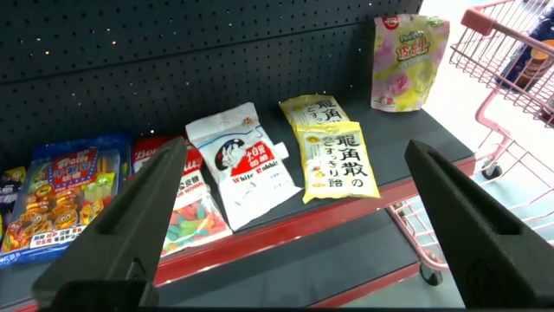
How far does the point at (190, 293) lie from the point of view of this shot, in centimetres? No need to be exact.
75cm
Is the point at (18, 138) nearer to the camera than the point at (427, 85), or the other way round?
the point at (18, 138)
Less than 100cm from the camera: is that where the point at (211, 289) is? True or false?
true
Tell me which of the point at (357, 118) and the point at (144, 104) sits nearer to the lens.
the point at (144, 104)
How far is the point at (347, 211) from me, looking through this camera, in centimetres? No need to be exact.
50cm
Give me the direct distance from the point at (211, 289) to the point at (18, 138). (in centimetres) No need to be exact.
55cm
